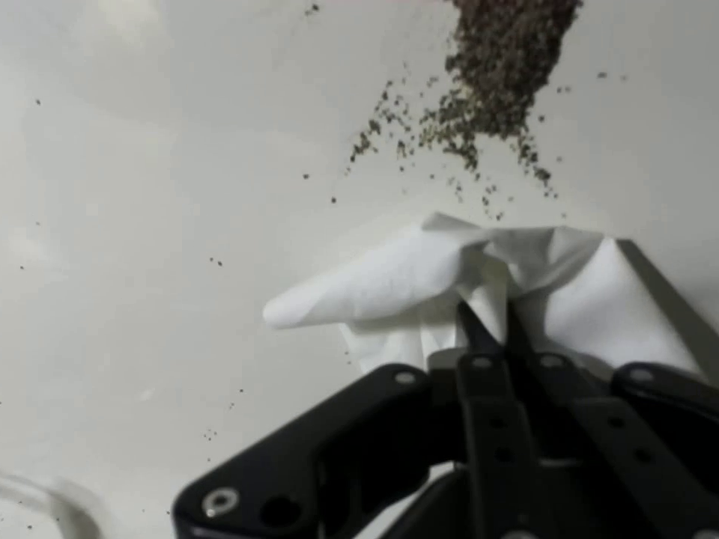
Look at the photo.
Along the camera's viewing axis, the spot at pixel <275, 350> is 20.5cm out.
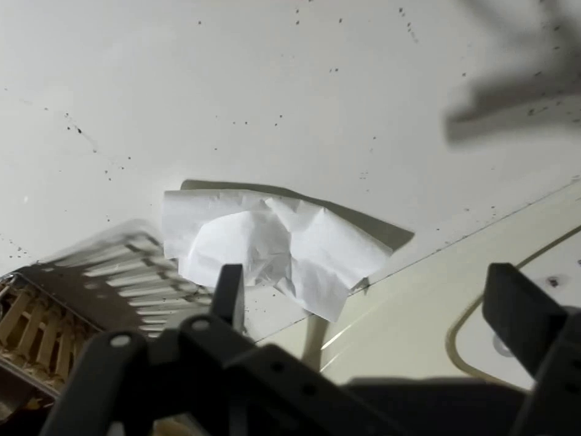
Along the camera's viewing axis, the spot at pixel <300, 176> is 31.1cm out.
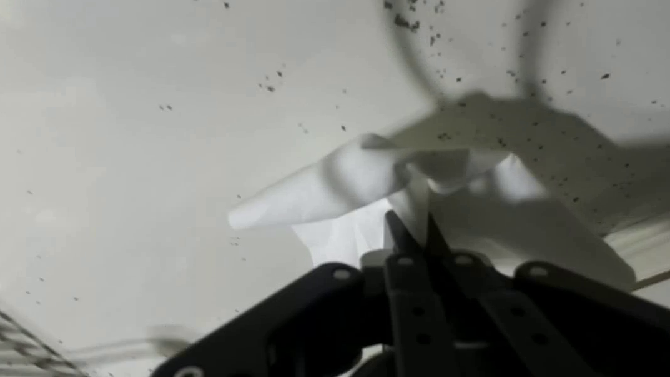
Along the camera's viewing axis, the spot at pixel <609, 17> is 16.1cm out.
